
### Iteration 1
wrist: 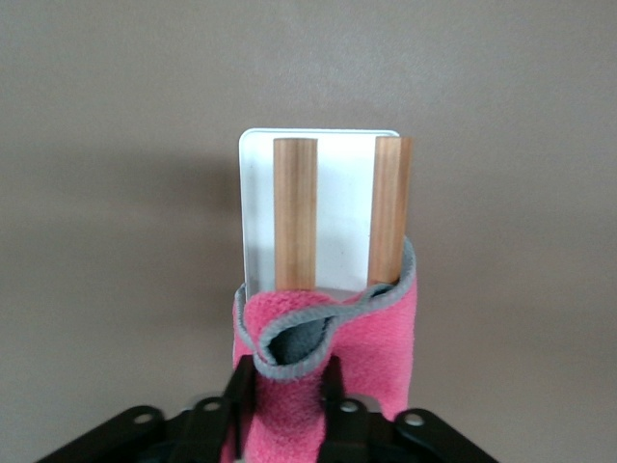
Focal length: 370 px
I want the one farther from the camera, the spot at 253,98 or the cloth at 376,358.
spot at 253,98

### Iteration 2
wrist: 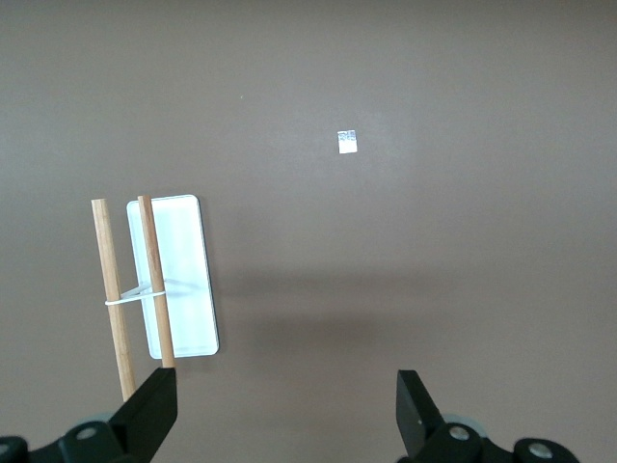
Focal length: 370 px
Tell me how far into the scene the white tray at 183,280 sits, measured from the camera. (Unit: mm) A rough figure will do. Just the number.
546
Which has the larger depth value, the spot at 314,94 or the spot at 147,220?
spot at 314,94
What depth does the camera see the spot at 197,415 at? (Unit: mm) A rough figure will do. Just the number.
570
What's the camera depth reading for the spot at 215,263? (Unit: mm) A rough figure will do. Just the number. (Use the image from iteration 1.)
259
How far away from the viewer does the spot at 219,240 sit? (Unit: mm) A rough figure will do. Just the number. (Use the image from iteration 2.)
541
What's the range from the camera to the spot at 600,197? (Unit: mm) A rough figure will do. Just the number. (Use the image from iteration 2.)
504
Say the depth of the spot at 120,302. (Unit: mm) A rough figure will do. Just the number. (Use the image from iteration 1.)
264
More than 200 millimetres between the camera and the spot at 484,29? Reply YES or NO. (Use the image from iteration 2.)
YES
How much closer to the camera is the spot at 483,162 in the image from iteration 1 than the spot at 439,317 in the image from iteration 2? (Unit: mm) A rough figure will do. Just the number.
286
